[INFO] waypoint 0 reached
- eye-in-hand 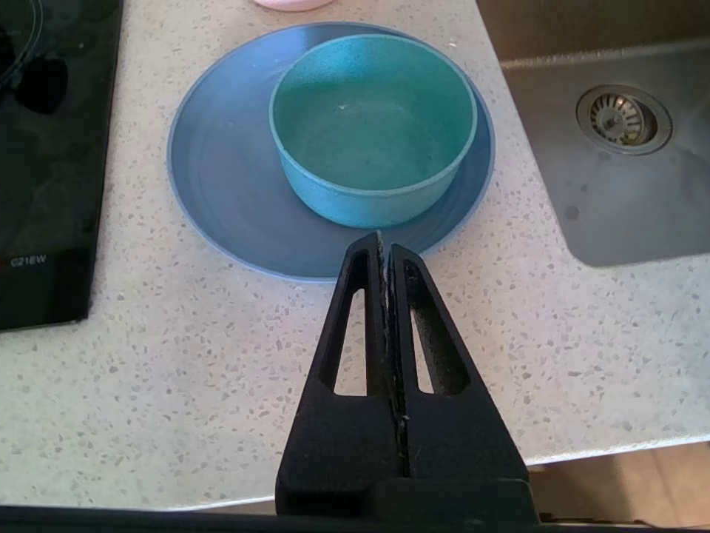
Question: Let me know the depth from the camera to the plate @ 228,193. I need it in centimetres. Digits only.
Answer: 28.8

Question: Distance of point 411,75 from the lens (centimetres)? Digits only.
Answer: 29.6

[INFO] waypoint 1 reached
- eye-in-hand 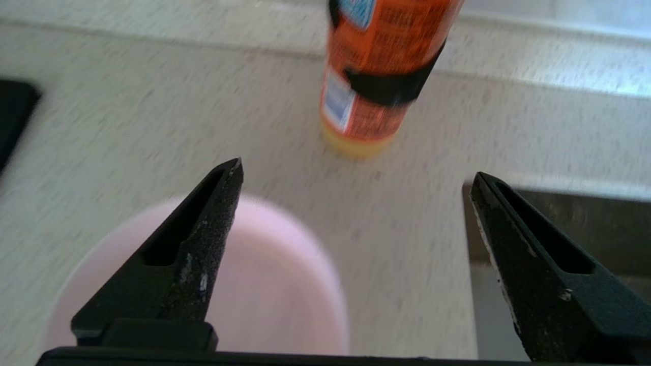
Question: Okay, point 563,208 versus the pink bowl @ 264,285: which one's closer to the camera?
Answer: pink bowl @ 264,285

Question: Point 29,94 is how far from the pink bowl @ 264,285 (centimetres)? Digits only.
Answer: 19.6

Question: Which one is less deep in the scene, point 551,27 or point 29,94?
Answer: point 29,94

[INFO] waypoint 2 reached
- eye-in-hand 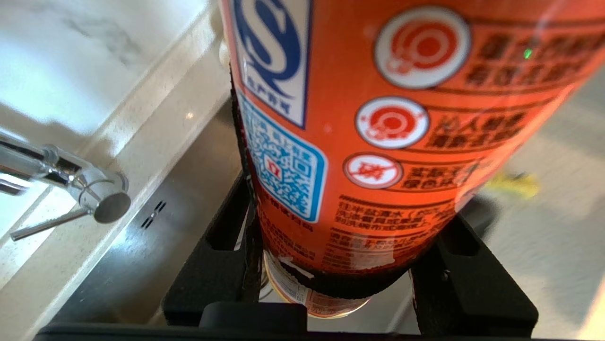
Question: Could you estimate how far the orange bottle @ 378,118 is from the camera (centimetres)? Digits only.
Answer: 4.9

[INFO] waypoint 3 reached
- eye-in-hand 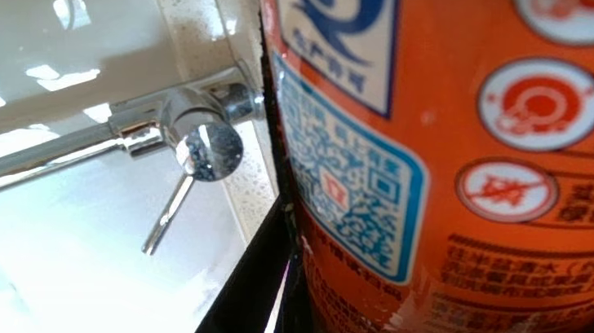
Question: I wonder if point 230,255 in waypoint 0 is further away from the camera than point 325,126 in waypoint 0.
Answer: no

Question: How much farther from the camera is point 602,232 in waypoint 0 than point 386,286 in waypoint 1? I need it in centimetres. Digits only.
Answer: 10.5

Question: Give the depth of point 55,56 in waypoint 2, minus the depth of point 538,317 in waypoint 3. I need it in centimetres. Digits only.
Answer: 30.4

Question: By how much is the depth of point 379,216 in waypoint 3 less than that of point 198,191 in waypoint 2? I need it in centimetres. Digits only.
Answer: 47.7

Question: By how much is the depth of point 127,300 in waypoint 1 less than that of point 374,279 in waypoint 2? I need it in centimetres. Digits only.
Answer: 2.7

